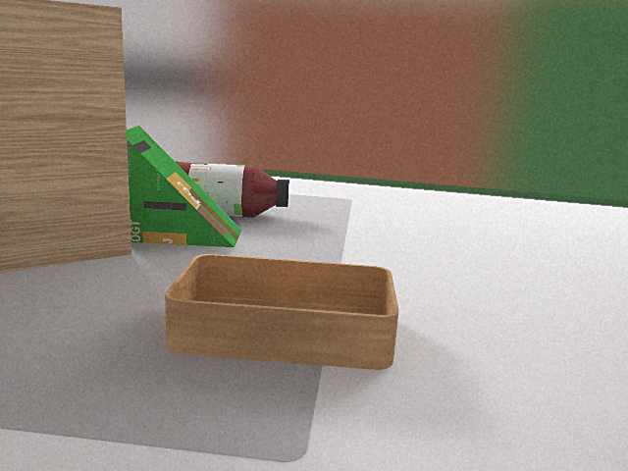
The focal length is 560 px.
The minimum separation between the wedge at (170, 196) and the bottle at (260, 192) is 2.4 cm.
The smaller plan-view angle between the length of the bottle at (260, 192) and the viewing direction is 88°.
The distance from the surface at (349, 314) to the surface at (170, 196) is 25.1 cm.
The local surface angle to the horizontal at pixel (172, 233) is 90°.
